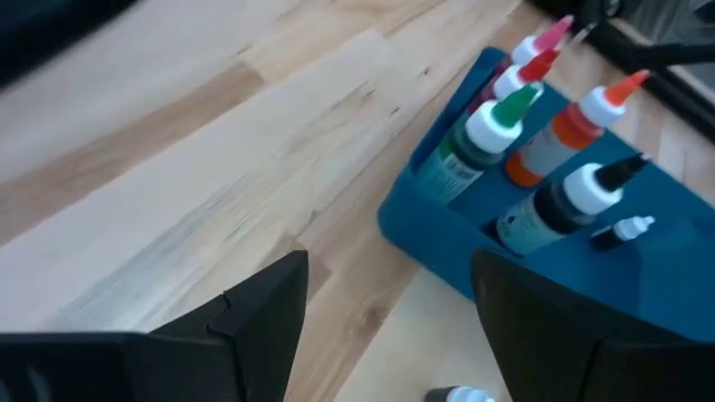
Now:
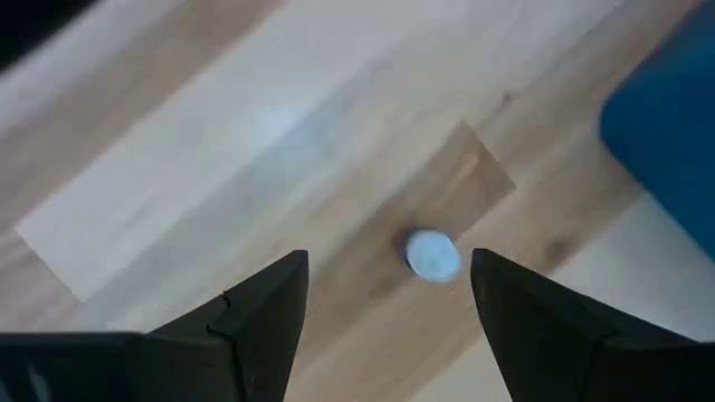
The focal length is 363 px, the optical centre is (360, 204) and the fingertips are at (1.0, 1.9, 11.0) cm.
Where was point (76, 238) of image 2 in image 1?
out of view
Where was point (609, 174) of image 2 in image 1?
[392, 258]
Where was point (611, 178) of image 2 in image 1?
[394, 260]
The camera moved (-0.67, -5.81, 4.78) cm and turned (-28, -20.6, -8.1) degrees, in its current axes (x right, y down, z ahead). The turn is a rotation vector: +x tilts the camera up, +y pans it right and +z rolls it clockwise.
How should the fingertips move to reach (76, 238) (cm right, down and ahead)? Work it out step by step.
In image 1: out of view, so can't triangulate
Depth by eye ≈ 16.0 cm
Right of the camera ≈ -12.7 cm
Down from the camera ≈ 1.5 cm
Offset = (right, down, depth) - fingertips = (-12.7, 1.5, 16.0) - (1.0, 1.9, 11.0) = (-13.7, -0.4, 5.0) cm
If I closed now, would that point be between the fingertips? no
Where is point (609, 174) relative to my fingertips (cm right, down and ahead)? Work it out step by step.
In image 1: (392, 258)
Lens distortion: small
Without the rotation = (392, 258) rotated by (28, 20.6, 8.1) degrees = (546, 85)
Shift in y = 85 - 174 = -89 px
Pixels from centre = 85 - 204 = -119 px
Depth = (focal length * move down - pixels from centre * move ahead) / shift = (363 * (-5.81) - (-119) * 4.78) / (-89) = (-2109.03 - (-568.82)) / (-89) = -1540.21 / (-89) = 17.3 cm
Right of the camera = (x - centre x) * depth / focal length = (609 - 360) * 17.3 / 363 = 11.9 cm
Down from the camera = (y - centre y) * depth / focal length = (174 - 204) * 17.3 / 363 = -1.4 cm
Offset = (right, down, depth) - fingertips = (11.9, -1.4, 17.3) - (1.0, 1.9, 11.0) = (10.9, -3.3, 6.3) cm
If I closed now, would that point be between the fingertips? no
